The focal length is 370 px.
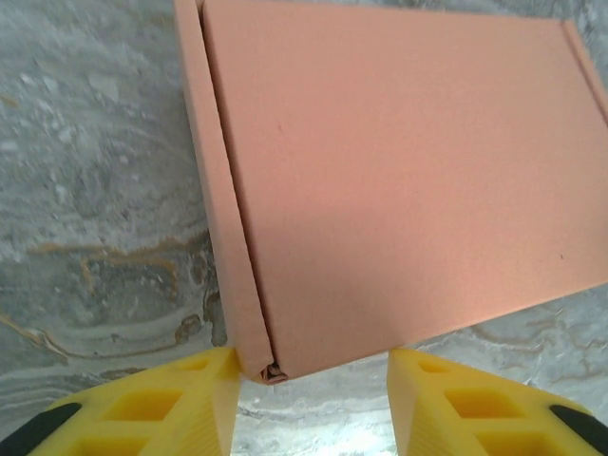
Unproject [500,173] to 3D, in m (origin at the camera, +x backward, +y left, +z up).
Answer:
(-0.114, -0.059, 0.017)

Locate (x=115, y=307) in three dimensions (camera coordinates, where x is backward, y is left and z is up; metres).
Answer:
(-0.117, 0.061, -0.025)

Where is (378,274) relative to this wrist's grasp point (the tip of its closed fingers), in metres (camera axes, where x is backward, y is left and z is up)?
(-0.001, -0.016, 0.024)

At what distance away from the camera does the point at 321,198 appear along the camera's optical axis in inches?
3.76

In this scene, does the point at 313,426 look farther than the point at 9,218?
Yes

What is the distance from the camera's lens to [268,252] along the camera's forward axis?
0.290 ft

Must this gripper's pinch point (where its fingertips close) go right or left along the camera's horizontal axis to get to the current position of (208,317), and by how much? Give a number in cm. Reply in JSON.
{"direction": "left", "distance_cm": 3.6}

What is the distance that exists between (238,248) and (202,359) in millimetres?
26

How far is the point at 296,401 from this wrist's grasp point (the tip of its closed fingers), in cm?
5.2

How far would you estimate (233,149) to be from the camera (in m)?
0.093

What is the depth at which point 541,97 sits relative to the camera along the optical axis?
130 mm

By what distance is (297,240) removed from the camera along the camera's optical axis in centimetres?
9.1

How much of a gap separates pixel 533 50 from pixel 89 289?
0.573 feet

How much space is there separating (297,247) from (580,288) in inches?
3.42

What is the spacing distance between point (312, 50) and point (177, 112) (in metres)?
0.056

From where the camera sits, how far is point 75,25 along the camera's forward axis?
12.5 cm

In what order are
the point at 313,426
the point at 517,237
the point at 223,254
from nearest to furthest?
1. the point at 223,254
2. the point at 517,237
3. the point at 313,426

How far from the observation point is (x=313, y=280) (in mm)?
89

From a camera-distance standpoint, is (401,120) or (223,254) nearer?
(223,254)

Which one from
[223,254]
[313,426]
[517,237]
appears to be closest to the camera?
[223,254]

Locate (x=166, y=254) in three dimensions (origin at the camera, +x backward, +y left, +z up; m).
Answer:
(-0.126, 0.048, -0.009)

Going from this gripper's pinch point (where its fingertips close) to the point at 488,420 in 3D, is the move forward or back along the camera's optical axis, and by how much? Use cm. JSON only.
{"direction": "back", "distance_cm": 3.4}

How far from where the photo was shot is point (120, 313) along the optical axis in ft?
0.386

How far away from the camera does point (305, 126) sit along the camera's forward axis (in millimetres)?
100

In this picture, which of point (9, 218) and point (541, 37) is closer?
point (9, 218)

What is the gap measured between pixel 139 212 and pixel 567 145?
14.8cm

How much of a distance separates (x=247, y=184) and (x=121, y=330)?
0.219ft
